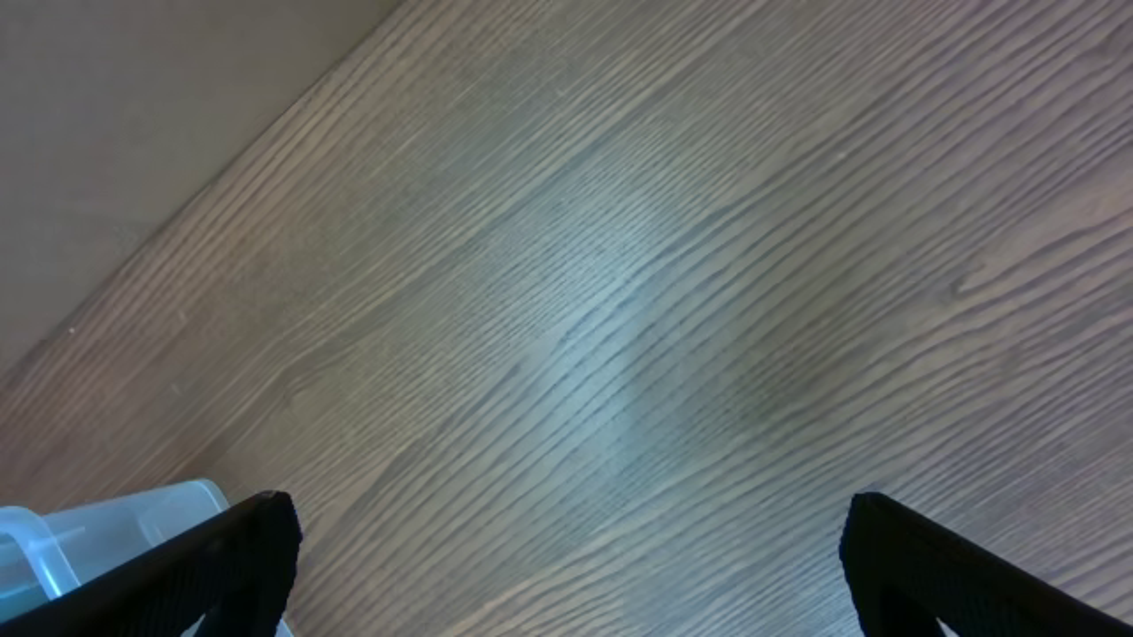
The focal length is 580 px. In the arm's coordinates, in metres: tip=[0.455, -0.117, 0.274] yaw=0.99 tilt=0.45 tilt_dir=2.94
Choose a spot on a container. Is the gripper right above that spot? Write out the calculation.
Container: pixel (80, 528)
Spot straight below the gripper: (640, 366)
Offset right in the picture ≈ -0.316 m
Offset up in the picture ≈ -0.093 m
Picture right, in the arm's axes = (cos(yaw), sin(yaw)) = (cos(0.99), sin(0.99)) = (0.549, 0.836)
Picture up, in the arm's axes = (-sin(yaw), cos(yaw)) = (-0.836, 0.549)
Move = offset right × picture right + offset up × picture up = -0.316 × (0.549, 0.836) + (-0.093) × (-0.836, 0.549) = (-0.096, -0.315) m
Target = tip + move = (0.455, -0.117) + (-0.096, -0.315) = (0.359, -0.432) m
Distance to move = √((-0.096)² + (-0.315)²) = 0.329 m
Lined up (within 0.02 m)? 0.329 ≥ 0.02, so no
